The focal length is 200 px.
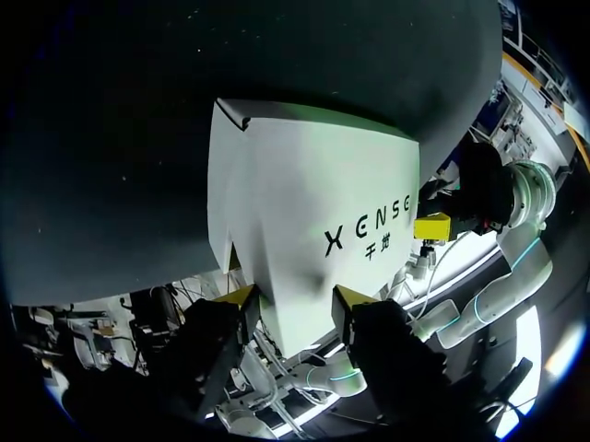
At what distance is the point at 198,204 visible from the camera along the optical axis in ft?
0.468

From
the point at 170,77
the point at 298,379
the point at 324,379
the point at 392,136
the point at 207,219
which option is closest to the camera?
the point at 170,77

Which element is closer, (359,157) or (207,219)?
(359,157)

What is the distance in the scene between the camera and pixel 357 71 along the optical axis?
4.39 inches

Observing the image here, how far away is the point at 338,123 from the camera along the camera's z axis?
0.095 m

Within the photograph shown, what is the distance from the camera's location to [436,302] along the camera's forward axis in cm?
374.7

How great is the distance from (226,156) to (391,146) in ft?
0.402

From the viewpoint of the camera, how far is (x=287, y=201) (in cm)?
9.0

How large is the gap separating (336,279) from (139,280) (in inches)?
8.68

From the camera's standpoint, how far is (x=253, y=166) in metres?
0.075

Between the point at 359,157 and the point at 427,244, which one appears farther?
the point at 427,244

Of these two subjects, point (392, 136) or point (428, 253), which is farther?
point (428, 253)

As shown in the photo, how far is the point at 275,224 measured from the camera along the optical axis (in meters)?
0.090

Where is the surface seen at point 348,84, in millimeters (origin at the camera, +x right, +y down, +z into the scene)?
(39, -100, 119)

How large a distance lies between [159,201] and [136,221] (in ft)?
0.096

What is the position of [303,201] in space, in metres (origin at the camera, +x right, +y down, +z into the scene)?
(0.004, -0.008, 0.096)

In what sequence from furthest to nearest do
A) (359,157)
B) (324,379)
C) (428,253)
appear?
(428,253), (324,379), (359,157)

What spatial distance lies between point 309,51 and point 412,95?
150mm

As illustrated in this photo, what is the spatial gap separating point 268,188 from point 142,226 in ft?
0.397

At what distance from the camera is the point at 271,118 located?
0.070 m

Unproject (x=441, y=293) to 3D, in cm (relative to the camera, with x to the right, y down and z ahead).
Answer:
(378.1, 201.6, 376.9)

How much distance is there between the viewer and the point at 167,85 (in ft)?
0.210

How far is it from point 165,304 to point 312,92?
5.014 ft
